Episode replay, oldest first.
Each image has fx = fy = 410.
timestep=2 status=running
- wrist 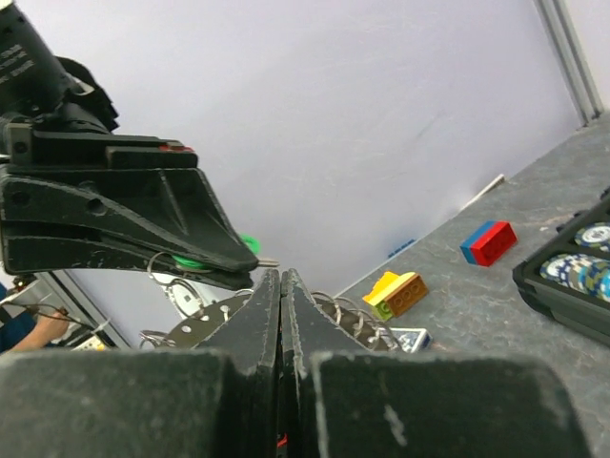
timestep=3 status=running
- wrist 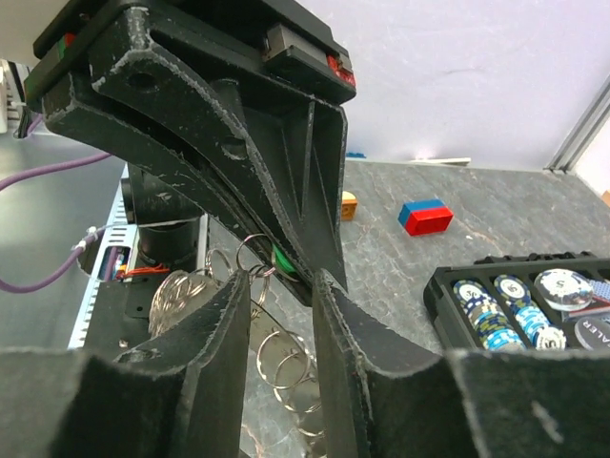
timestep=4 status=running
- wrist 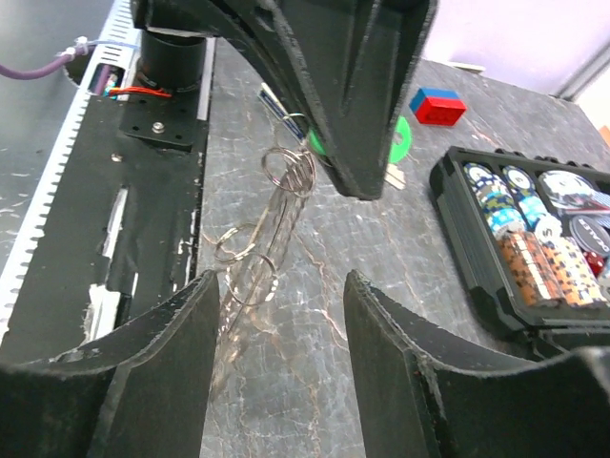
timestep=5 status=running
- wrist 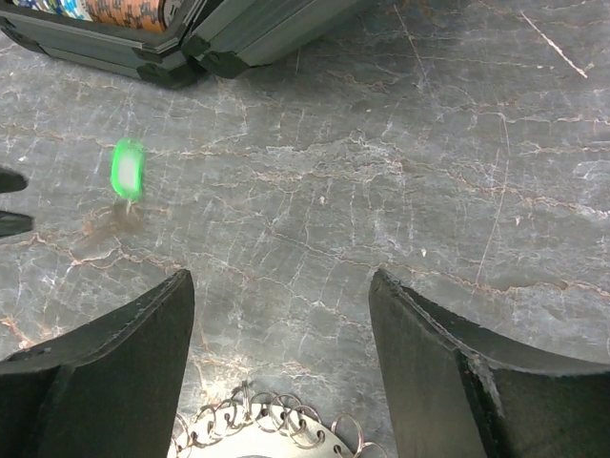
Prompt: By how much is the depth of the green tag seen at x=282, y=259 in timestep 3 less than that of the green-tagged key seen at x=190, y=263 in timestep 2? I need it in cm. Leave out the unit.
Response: 3.9

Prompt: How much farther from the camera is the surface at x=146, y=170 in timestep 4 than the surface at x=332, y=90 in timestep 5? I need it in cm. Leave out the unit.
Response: 6.4

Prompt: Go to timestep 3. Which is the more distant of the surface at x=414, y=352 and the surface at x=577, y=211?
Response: surface at x=577, y=211

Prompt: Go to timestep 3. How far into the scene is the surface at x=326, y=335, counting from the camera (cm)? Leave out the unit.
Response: 9.9

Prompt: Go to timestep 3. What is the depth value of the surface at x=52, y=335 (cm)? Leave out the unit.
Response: 39.5

